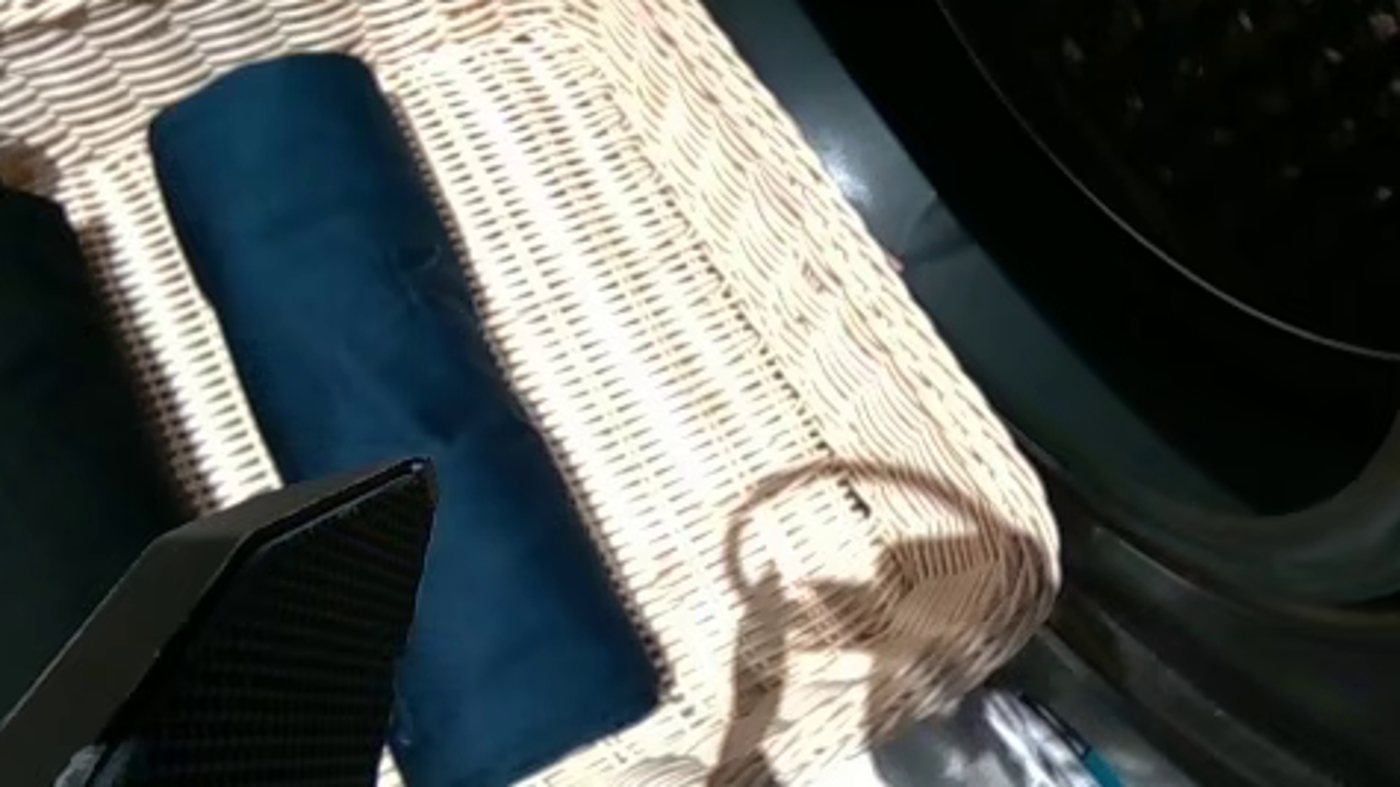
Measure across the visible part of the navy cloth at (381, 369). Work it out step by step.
Physical span ≈ 24.4 cm
Endpoints: (255, 66), (545, 763)
Span in the image = √((545 − 255)² + (763 − 66)²) = 755 px
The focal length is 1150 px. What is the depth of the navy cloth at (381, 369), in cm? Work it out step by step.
Distance = focal length × physical span / span in the image = 1150 × 24.4 / 755 = 37.2 cm
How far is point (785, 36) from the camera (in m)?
0.413
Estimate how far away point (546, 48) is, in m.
0.433
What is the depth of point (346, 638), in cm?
8.8
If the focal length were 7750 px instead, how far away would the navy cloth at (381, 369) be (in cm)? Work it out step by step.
Distance = focal length × physical span / span in the image = 7750 × 24.4 / 755 = 250.5 cm
